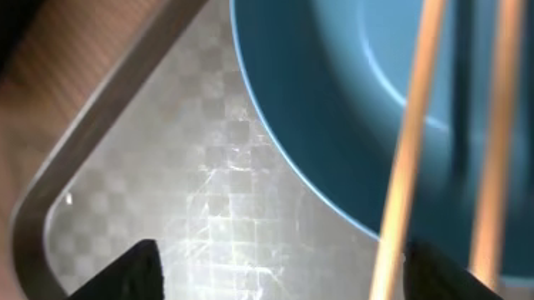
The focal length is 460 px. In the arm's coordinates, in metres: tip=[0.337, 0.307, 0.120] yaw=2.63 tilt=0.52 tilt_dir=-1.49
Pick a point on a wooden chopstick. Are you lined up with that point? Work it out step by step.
Wooden chopstick: pixel (399, 196)
Where the gripper would land: (339, 202)
Offset right in the image ~ 0.022 m
Offset up in the image ~ 0.004 m
Image right, in the arm's axes = (cos(yaw), sin(yaw)) = (cos(2.63), sin(2.63)) = (-0.872, 0.490)
Image up, in the arm's axes = (-sin(yaw), cos(yaw)) = (-0.490, -0.872)
Move = offset right * image right + offset up * image up = 0.022 * (-0.872, 0.490) + 0.004 * (-0.490, -0.872) = (-0.021, 0.007) m
Target = tip + move = (0.337, 0.307) + (-0.021, 0.007) = (0.316, 0.314) m
Distance to move = sqrt((-0.021)**2 + 0.007**2) = 0.022 m
Lined up (within 0.02 m)? 0.022 >= 0.02, so no
